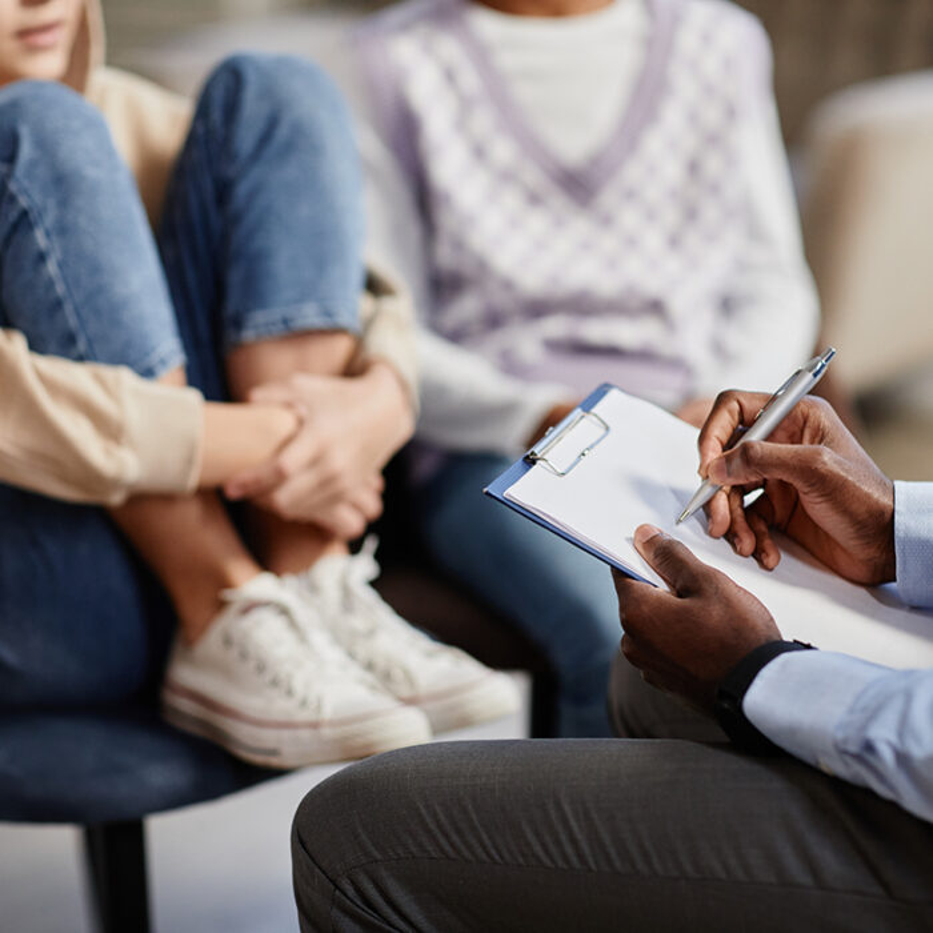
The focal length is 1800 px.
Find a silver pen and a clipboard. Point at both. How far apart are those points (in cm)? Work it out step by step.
Silver pen: pixel (768, 420), depth ~ 114.1 cm
Clipboard: pixel (563, 471), depth ~ 111.5 cm
Gap across the image ~ 13.6 cm
Depth gap = 114.1 - 111.5 = 2.6 cm
Total distance = sqrt(gap across the image**2 + depth gap**2) = sqrt(13.6**2 + 2.6**2) = 13.8 cm
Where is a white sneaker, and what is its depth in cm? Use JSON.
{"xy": [280, 685], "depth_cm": 129.1}
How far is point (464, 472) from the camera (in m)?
1.624
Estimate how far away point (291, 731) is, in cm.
127.3
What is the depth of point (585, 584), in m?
1.493
